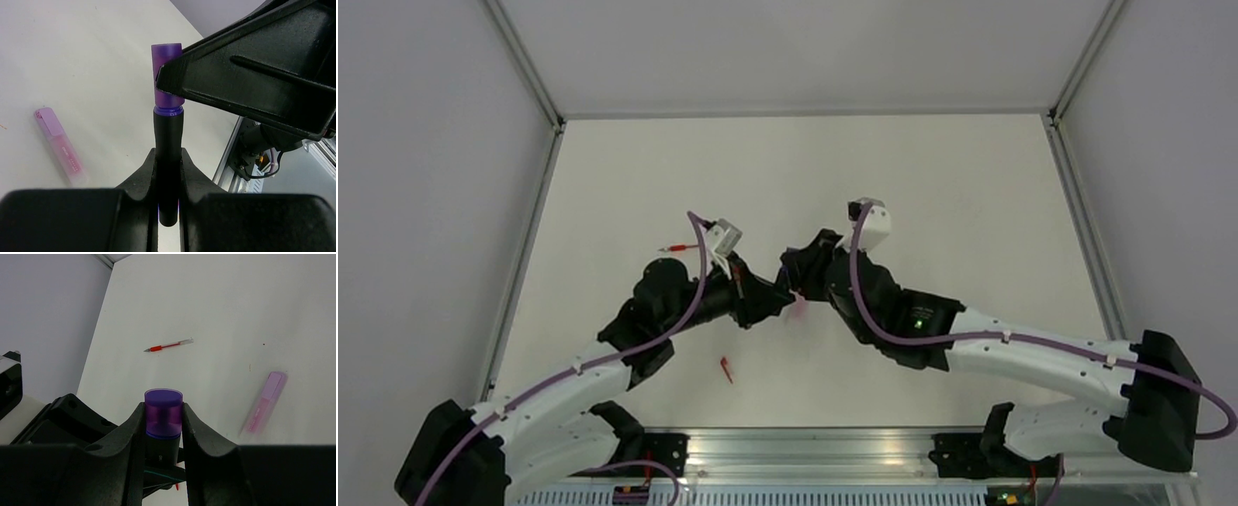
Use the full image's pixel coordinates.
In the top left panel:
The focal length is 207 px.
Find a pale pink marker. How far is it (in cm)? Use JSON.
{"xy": [60, 147], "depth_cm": 26.7}
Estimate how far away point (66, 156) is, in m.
0.27
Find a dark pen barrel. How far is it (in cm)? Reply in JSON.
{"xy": [168, 131], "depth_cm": 10.6}
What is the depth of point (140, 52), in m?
0.45
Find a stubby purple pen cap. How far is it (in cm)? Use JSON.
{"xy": [166, 58], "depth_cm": 9.6}
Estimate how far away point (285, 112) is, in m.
0.10
